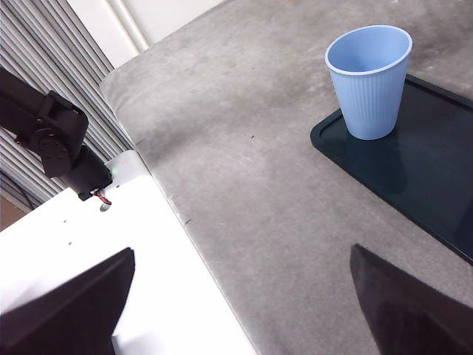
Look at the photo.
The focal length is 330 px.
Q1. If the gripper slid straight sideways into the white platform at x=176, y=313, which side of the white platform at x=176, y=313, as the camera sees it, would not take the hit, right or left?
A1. left

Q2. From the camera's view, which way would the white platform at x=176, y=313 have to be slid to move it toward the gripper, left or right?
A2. right

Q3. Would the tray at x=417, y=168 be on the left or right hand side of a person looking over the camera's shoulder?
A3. right

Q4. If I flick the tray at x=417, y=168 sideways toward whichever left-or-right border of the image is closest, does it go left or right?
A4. right

